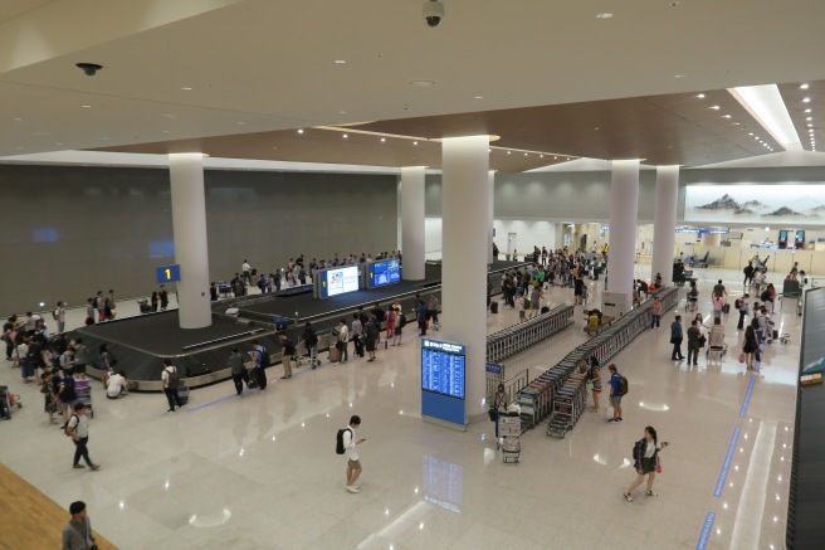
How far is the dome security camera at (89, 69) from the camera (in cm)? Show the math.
Opposite edges: (75, 65), (102, 66)
Physical span ≈ 23.9 cm
Span in pixels = √((102 − 75)² + (66 − 65)²) = 27 px
Focal length ≈ 560 px
Depth = focal length × physical span / span in pixels = 560 × 23.9 / 27 = 495.7 cm
